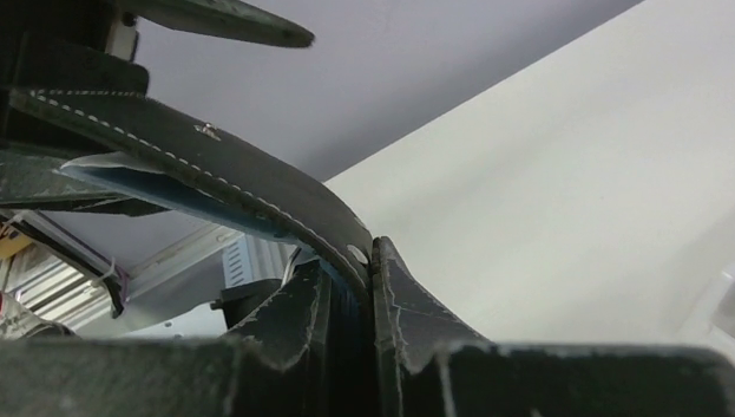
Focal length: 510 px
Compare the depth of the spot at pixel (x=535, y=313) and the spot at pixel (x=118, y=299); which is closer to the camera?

the spot at pixel (x=535, y=313)

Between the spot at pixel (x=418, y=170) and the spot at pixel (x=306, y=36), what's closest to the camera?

the spot at pixel (x=306, y=36)

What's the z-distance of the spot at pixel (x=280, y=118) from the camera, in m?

0.657 m

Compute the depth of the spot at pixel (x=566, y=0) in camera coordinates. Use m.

0.663 m

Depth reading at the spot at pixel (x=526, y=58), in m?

0.705 m

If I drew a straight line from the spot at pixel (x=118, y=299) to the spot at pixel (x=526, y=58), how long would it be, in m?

0.657 m

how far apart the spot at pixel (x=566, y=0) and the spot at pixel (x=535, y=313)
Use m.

0.433 m

